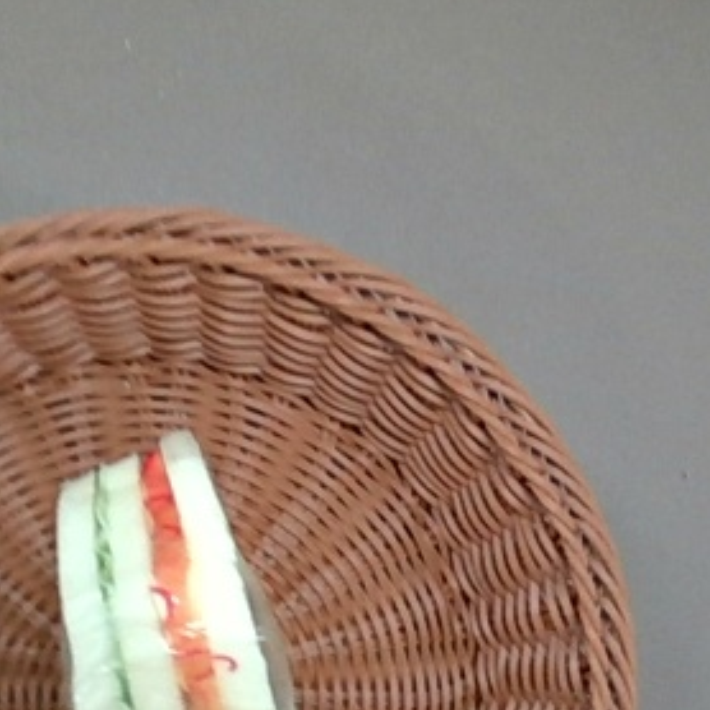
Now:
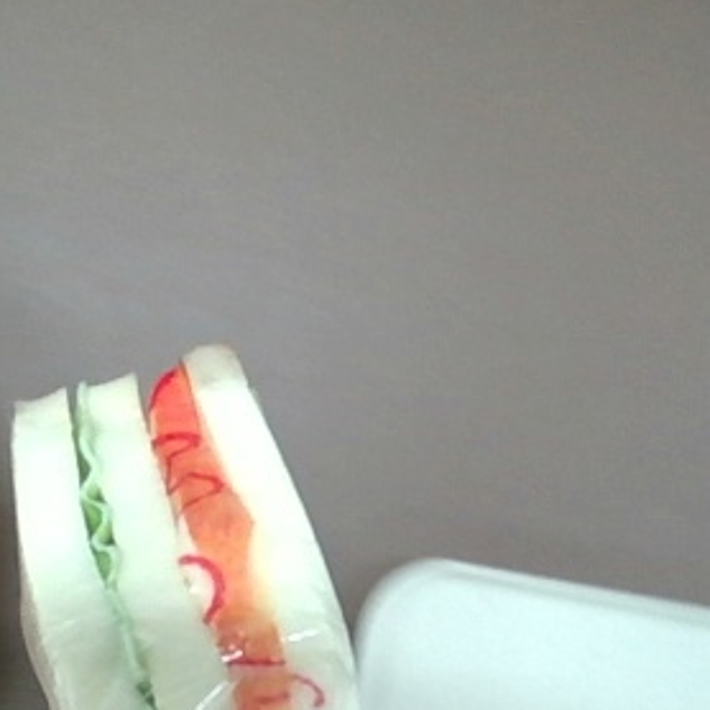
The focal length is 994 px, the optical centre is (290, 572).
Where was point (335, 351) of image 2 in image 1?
out of view
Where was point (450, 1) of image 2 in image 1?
out of view
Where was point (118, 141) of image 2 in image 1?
out of view
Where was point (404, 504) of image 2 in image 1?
out of view
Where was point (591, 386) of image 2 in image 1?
out of view
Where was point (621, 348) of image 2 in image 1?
out of view
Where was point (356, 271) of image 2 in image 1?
out of view
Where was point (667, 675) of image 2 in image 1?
out of view
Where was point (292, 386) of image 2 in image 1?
out of view
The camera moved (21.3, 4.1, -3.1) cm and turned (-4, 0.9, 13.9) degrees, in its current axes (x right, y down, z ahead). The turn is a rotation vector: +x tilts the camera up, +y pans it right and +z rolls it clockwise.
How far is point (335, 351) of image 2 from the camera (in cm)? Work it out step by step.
In image 1: out of view, so can't triangulate
Depth by eye ~ 40.5 cm
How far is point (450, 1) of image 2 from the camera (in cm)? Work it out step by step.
In image 1: out of view, so can't triangulate
Depth by eye ~ 39.8 cm
